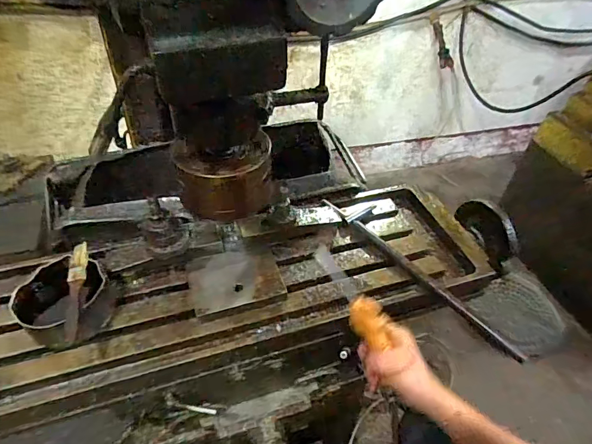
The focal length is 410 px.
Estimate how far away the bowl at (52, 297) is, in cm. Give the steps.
Opposite edges: (30, 336), (103, 267)
True span ≈ 13.1 cm
Span in the image = √((103 - 30)² + (336 - 267)²) = 100 px
Distance = focal length × true span / span in the image = 410 × 13.1 / 100 = 53.7 cm
